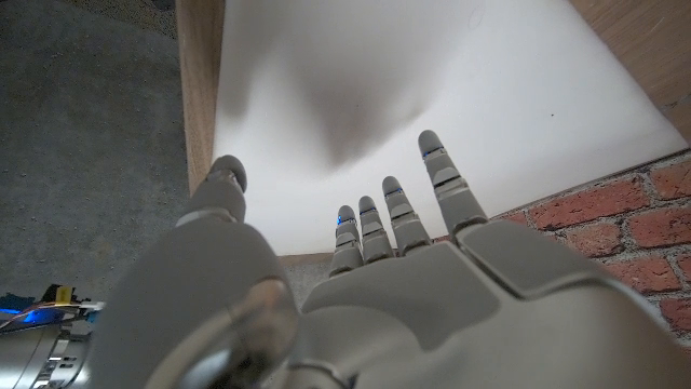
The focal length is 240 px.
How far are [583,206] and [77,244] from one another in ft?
4.05

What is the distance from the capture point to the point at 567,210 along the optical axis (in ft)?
1.78

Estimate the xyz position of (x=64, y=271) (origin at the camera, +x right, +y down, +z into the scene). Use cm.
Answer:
(-70.4, 16.7, 61.5)

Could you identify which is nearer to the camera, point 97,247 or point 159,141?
point 97,247

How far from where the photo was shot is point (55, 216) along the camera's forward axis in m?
0.64

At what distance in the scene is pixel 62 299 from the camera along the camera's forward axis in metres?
0.25

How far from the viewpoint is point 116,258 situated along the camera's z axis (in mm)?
668

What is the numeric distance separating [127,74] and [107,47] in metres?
0.10

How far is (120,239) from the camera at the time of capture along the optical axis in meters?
0.69

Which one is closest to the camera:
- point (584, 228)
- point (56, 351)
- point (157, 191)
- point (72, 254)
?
point (56, 351)

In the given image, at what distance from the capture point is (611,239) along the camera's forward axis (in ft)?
1.59

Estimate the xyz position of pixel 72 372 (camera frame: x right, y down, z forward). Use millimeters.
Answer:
(-258, 153, 233)

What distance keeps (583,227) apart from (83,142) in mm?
1313

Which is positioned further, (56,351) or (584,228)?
(584,228)

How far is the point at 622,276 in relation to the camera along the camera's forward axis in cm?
47.1

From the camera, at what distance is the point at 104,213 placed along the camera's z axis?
68.5cm

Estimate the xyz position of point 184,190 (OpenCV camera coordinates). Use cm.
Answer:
(-51.7, -2.9, 79.8)

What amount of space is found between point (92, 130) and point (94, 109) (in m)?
0.07

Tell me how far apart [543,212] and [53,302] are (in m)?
0.85

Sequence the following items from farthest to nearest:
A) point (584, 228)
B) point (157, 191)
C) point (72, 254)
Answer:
point (157, 191) > point (72, 254) > point (584, 228)

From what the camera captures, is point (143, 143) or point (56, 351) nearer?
point (56, 351)

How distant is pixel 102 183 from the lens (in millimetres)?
702
